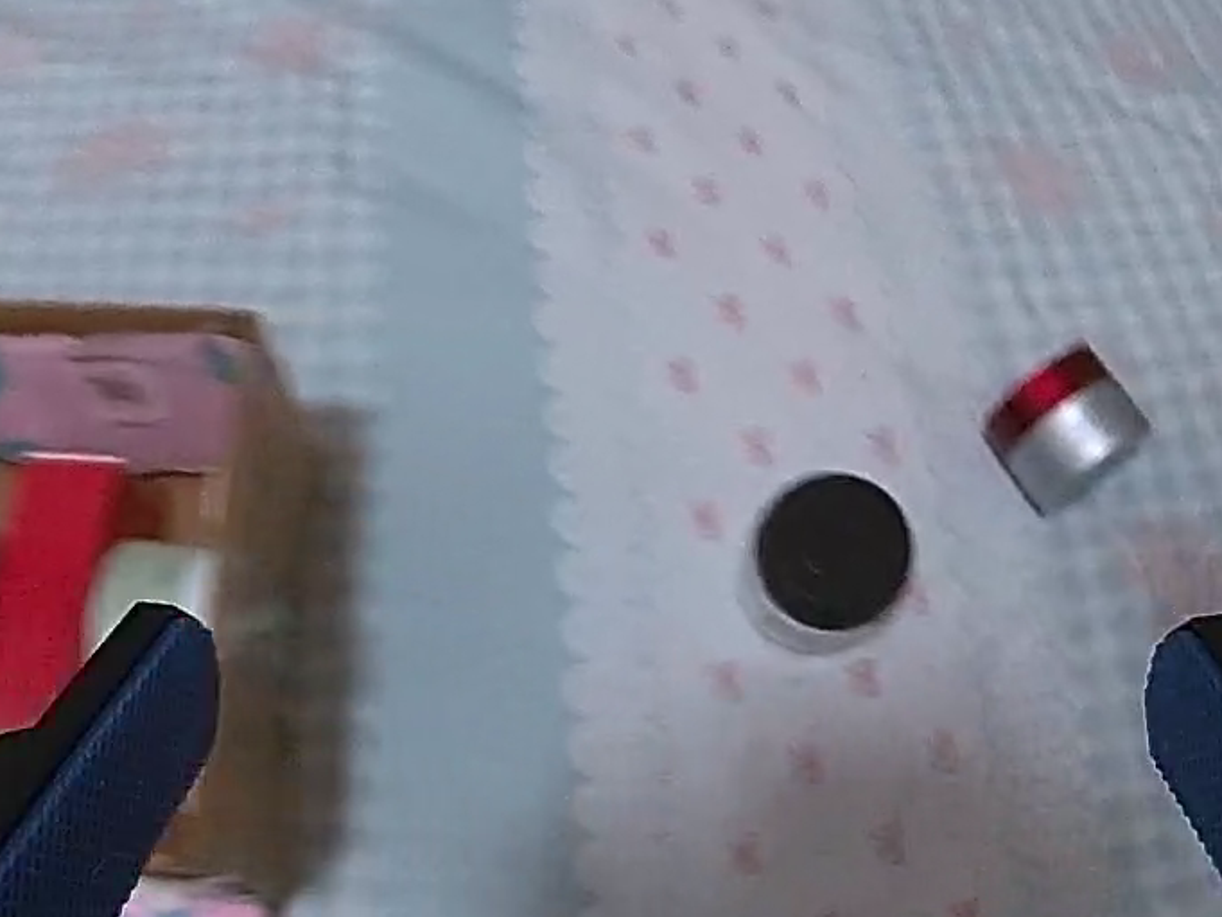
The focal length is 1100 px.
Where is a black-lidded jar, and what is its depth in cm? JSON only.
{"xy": [833, 555], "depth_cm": 35.4}
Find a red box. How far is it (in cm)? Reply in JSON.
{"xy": [43, 591], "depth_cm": 32.3}
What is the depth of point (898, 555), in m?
0.356
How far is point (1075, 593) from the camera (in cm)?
38.8
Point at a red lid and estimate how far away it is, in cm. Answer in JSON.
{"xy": [1050, 390], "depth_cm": 39.7}
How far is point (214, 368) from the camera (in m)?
0.324
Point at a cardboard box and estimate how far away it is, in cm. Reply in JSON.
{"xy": [268, 698], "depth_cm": 32.3}
